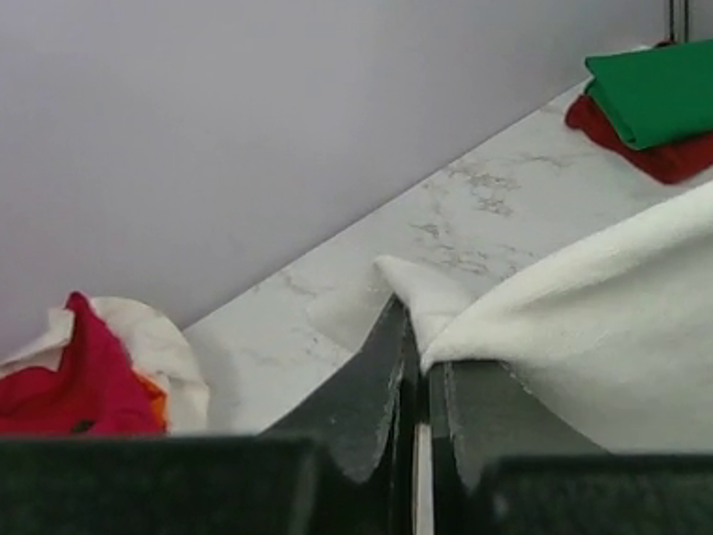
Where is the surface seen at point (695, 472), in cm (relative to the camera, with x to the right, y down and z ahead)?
(1.5, 0.9, 3.2)

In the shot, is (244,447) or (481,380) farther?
(481,380)

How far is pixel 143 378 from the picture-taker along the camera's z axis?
26.95 inches

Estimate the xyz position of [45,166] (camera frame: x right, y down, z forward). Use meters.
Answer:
(-0.292, -0.097, 0.722)

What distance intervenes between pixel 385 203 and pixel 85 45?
1.344 feet

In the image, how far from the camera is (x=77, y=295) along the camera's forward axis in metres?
0.776

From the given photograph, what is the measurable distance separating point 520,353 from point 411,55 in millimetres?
779

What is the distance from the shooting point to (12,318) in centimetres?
79.4

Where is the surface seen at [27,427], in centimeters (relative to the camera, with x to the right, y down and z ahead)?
(-31.4, 15.1, 75.5)

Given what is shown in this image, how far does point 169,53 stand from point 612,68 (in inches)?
21.08

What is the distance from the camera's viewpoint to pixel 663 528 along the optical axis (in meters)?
0.031

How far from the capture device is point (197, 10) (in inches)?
27.77

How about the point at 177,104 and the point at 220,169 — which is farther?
the point at 220,169

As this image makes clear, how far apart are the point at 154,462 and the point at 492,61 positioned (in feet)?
3.066

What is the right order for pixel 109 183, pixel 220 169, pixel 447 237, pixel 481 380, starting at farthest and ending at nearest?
pixel 447 237 > pixel 220 169 > pixel 109 183 > pixel 481 380

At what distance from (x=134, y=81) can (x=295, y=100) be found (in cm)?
17.2

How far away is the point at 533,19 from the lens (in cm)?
90.5

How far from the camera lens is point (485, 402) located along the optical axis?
0.086 meters

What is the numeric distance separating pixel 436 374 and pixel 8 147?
69.5 cm

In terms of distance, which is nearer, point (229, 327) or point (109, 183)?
point (109, 183)

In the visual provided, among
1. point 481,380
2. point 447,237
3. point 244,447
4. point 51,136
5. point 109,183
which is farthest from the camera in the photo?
point 447,237

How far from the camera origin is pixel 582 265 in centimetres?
11.3

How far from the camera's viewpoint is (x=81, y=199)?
75.8 centimetres
